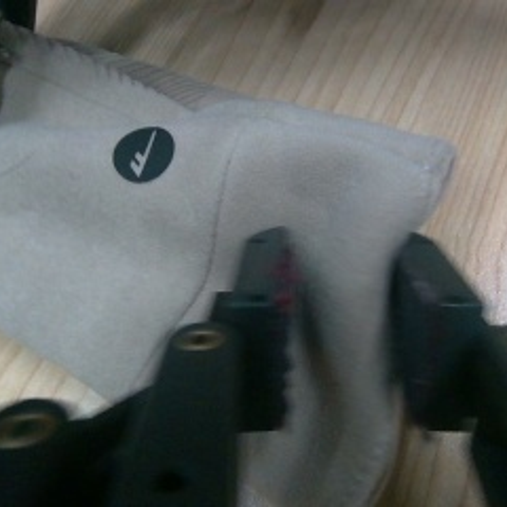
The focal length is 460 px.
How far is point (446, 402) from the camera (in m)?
0.08
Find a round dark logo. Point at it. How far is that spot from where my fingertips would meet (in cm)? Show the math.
Where the fingertips would meet: at (332, 284), depth ≈ 11.4 cm
Round dark logo: at (146, 148), depth ≈ 11.4 cm
Forward = object depth − fingertip depth = 11.4 − 11.4 = 0.0 cm
Right of the fingertips ≈ -4.6 cm
Down from the fingertips ≈ -3.4 cm
Distance = √(forward² + right² + down²) = √(0.0² + (-4.6)² + (-3.4)²) = 5.7 cm
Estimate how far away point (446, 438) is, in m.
0.09
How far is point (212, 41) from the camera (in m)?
0.16
